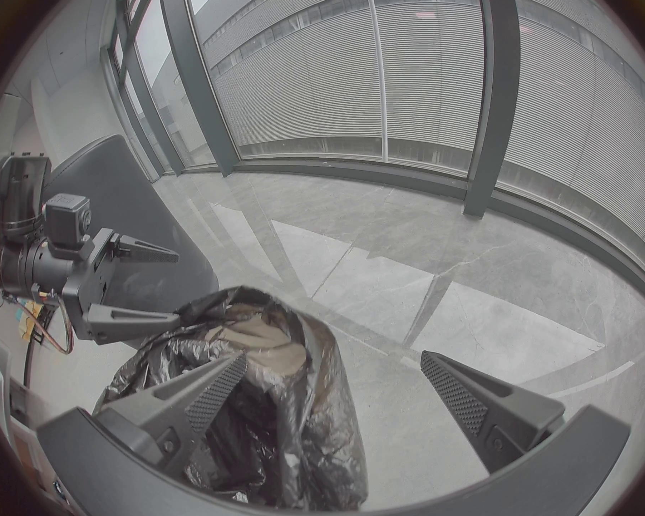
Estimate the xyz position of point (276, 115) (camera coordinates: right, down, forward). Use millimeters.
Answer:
(-246, -744, 815)

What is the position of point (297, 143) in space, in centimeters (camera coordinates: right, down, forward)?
(-13.7, -60.4, 88.5)

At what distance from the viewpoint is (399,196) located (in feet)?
2.014

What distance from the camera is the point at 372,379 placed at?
27.6cm

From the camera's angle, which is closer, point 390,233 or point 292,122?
point 390,233

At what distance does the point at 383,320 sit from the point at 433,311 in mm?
106

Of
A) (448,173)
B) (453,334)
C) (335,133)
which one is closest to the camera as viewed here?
(453,334)

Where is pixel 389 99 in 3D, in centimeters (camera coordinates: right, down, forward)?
(23.3, -56.4, 51.1)

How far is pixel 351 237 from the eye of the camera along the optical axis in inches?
20.37

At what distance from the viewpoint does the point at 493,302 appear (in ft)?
0.987

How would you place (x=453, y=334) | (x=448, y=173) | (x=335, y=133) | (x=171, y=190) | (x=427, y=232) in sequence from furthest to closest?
1. (x=171, y=190)
2. (x=335, y=133)
3. (x=448, y=173)
4. (x=427, y=232)
5. (x=453, y=334)

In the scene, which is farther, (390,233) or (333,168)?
(333,168)

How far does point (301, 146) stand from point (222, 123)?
0.691 m

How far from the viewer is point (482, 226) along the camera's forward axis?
0.443 metres

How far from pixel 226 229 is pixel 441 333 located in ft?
2.531

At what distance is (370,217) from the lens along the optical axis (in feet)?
1.846

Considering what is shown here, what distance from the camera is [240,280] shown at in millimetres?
494

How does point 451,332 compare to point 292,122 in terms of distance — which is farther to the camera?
point 292,122

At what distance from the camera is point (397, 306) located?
0.357 meters

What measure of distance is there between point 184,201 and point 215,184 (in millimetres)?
258

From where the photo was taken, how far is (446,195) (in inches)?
22.22

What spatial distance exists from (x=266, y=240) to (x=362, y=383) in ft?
1.595

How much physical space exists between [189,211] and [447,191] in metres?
1.297
